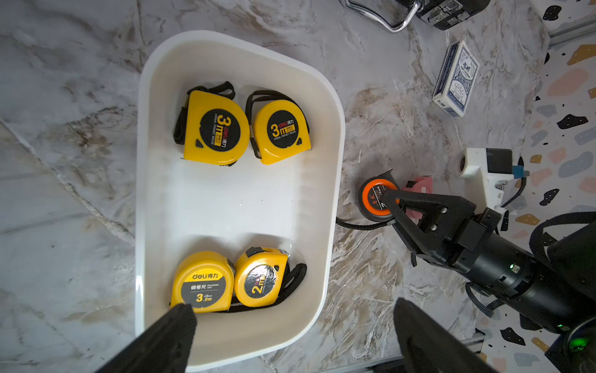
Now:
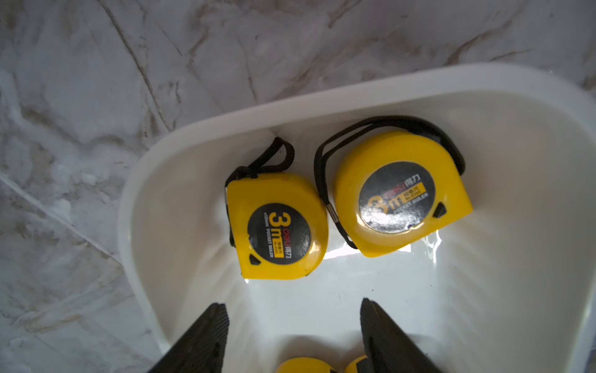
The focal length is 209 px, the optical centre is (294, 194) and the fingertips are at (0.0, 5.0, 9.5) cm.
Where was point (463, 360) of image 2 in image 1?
[306, 251]
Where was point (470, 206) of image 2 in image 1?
[310, 146]
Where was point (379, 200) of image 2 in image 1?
[276, 127]
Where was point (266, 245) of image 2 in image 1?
[210, 135]
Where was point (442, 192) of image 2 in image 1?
[301, 133]
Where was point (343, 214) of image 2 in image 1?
[258, 131]
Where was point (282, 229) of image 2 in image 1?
[224, 127]
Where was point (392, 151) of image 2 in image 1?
[284, 106]
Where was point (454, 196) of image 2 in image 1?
[305, 137]
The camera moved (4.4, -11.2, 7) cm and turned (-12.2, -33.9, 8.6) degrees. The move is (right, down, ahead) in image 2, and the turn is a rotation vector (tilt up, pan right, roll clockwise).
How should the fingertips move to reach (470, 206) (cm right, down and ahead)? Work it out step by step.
Same point in image 1: (310, 146)
Lens distortion: small
With the camera's turn undone = (310, 146) rotated by (12.2, 33.9, -8.6) degrees = (452, 60)
Shift in y = 60 − 206 = -146 px
Pixels from centre = 60 − 194 = -134 px
Depth = (focal length × move down − pixels from centre × move ahead) / shift = (209 × (-11.2) − (-134) × 7) / (-146) = (-2340.8 − (-938)) / (-146) = -1402.8 / (-146) = 9.6 cm
Right of the camera = (x − centre x) × depth / focal length = (470 − 294) × 9.6 / 209 = 8.1 cm
Down from the camera = (y − centre y) × depth / focal length = (206 − 194) × 9.6 / 209 = 0.6 cm
From the fingertips = (right, down, depth) − fingertips = (8.1, 0.6, 9.6) − (0.0, 5.0, 9.5) = (8.1, -4.4, 0.1) cm
Between the fingers? no
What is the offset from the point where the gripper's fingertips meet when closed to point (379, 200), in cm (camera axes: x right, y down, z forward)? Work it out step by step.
Same point in image 1: (276, 127)
Lens distortion: small
With the camera's turn undone = (276, 127) rotated by (12.2, 33.9, -8.6) degrees = (398, 53)
Shift in y = 53 − 200 = -147 px
Pixels from centre = 53 − 194 = -141 px
Depth = (focal length × move down − pixels from centre × move ahead) / shift = (209 × (-11.2) − (-141) × 7) / (-147) = (-2340.8 − (-987)) / (-147) = -1353.8 / (-147) = 9.2 cm
Right of the camera = (x − centre x) × depth / focal length = (379 − 294) × 9.2 / 209 = 3.7 cm
Down from the camera = (y − centre y) × depth / focal length = (200 − 194) × 9.2 / 209 = 0.3 cm
From the fingertips = (right, down, depth) − fingertips = (3.7, 0.3, 9.2) − (0.0, 5.0, 9.5) = (3.7, -4.7, -0.3) cm
Between the fingers? no
